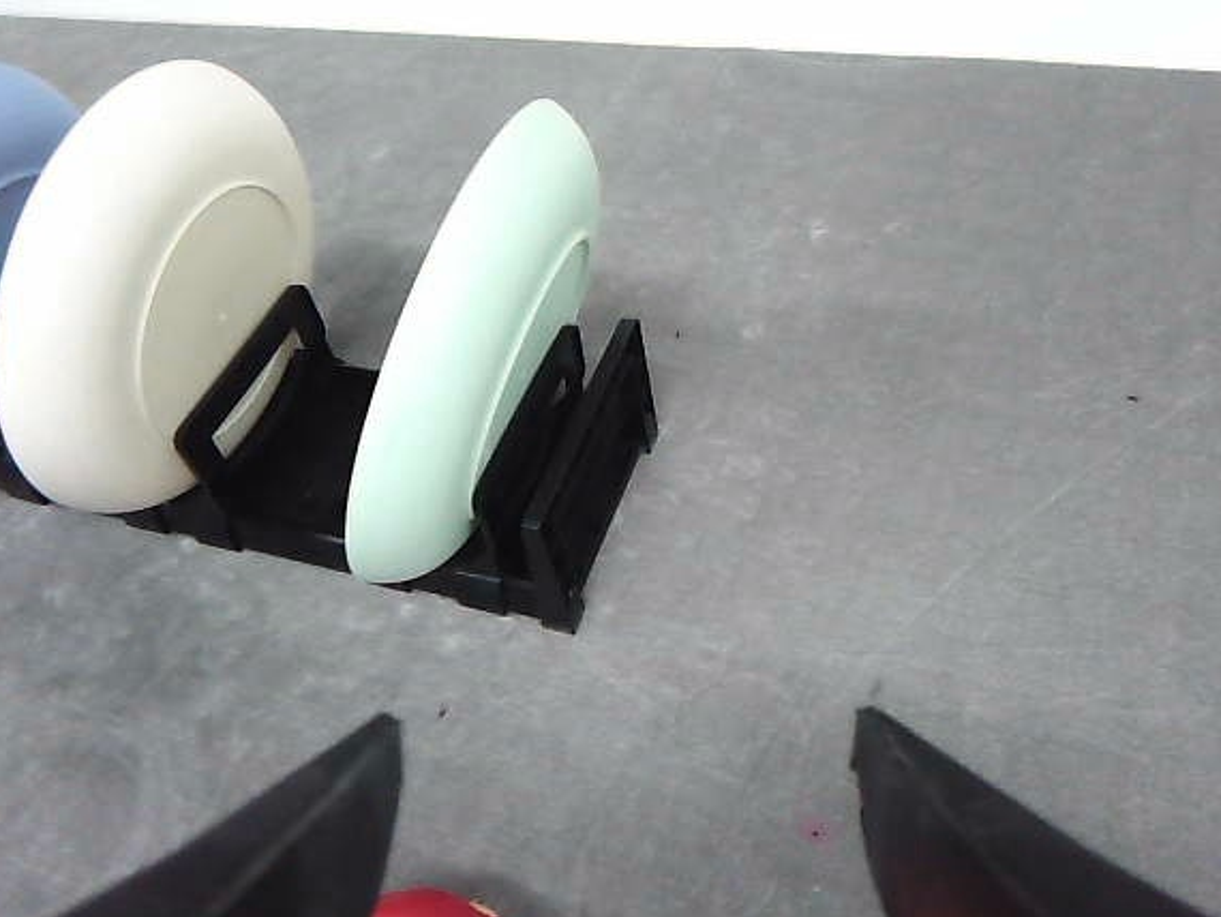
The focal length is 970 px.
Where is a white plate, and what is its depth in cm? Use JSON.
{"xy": [161, 236], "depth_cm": 37.2}
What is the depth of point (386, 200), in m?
0.64
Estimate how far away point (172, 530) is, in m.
0.49
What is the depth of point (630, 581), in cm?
43.8
